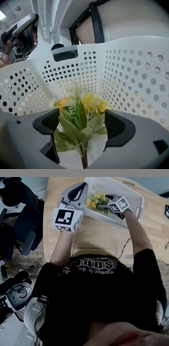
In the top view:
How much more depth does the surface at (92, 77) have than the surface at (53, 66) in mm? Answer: About 45 millimetres
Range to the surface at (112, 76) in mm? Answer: About 133 millimetres
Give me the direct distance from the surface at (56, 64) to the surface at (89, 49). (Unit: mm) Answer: About 120 millimetres
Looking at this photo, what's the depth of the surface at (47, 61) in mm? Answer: About 131 millimetres
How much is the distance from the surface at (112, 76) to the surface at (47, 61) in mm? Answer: About 209 millimetres
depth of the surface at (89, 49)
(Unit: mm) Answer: About 143 millimetres
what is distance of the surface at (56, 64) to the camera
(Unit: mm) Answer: About 142 millimetres
